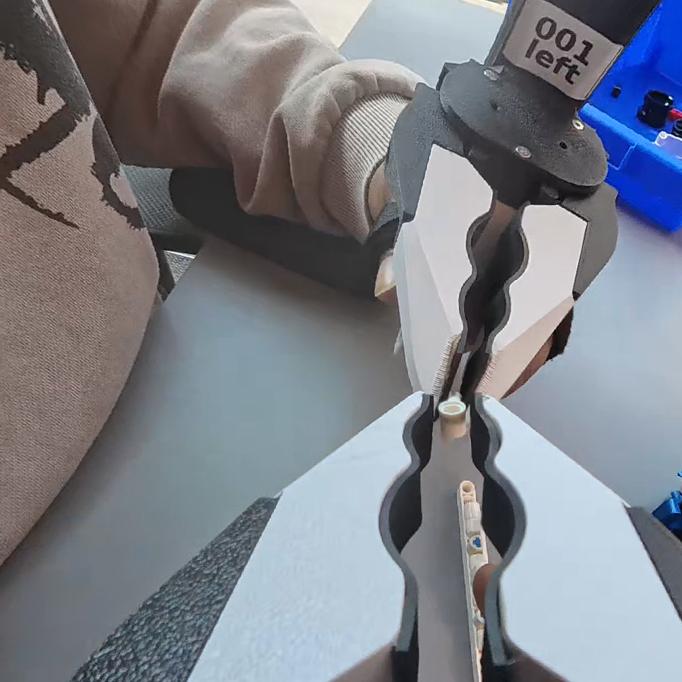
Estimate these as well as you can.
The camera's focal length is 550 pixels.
Which is closer: the long white beam located at x=472, y=573, point x=207, y=289?
Answer: The long white beam located at x=472, y=573.
Who's closer to the camera, point x=234, y=635 or the pin located at x=453, y=416?
Answer: Point x=234, y=635.
Pick the nearer of point x=177, y=672 and point x=209, y=367.
Answer: Point x=177, y=672.
Say whether point x=545, y=352 is located less than 100 mm from the camera that shot this. (Y/N)
Answer: N.
Need depth of point x=287, y=391 from the camera.
Answer: Roughly 296 mm.
How far back from the lens is point x=640, y=474?
Answer: Roughly 262 mm.
